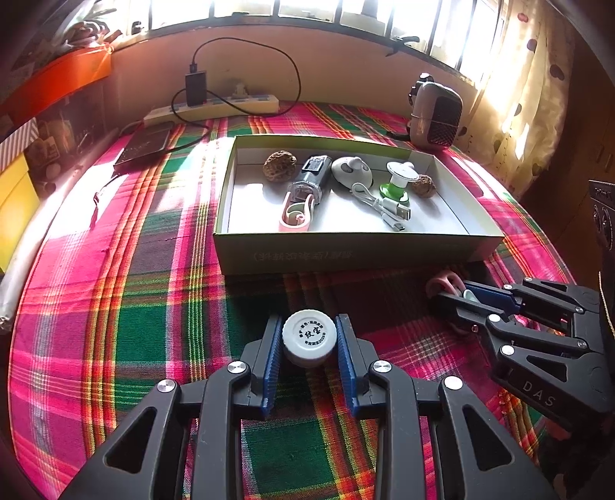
Could you check which is nearer to the camera, point (275, 444) or point (128, 195)?
Answer: point (275, 444)
Could you check which is nearer to the camera, point (290, 243) or point (291, 210)?
Answer: point (290, 243)
Could you check which is nearer to the camera, point (413, 254) or point (281, 366)?
Answer: point (281, 366)
How far does point (192, 106) lie from the point of view of this shot? Round it. Write numbers in words.
Answer: thirteen inches
